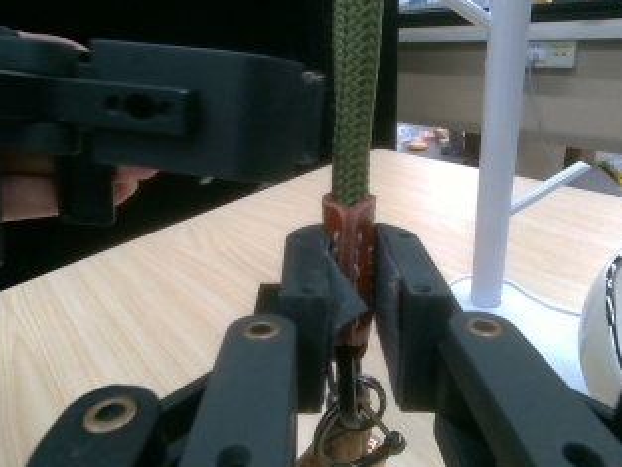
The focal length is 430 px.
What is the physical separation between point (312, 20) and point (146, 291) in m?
1.203

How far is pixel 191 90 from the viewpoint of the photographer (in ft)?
0.260

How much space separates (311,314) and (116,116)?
0.051 metres

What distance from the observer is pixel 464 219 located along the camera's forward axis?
0.439 meters

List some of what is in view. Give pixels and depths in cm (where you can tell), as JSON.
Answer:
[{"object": "metal ring", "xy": [356, 416]}, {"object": "brown leather collar", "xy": [346, 241], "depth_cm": 8.6}]

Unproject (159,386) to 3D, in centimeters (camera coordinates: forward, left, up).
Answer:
(27.7, 9.7, -9.9)

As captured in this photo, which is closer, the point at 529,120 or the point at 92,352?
the point at 92,352

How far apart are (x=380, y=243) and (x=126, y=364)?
267 millimetres

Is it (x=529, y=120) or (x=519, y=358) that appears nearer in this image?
(x=519, y=358)

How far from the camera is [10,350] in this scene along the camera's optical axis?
12.66 inches

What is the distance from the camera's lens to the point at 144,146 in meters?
0.083

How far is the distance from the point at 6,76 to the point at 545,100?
172.6 centimetres

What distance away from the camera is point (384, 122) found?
142.4 cm

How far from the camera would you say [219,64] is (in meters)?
0.077

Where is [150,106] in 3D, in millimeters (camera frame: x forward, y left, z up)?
(80, 30, 24)

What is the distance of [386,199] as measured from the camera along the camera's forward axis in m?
0.500

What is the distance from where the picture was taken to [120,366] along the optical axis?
296mm
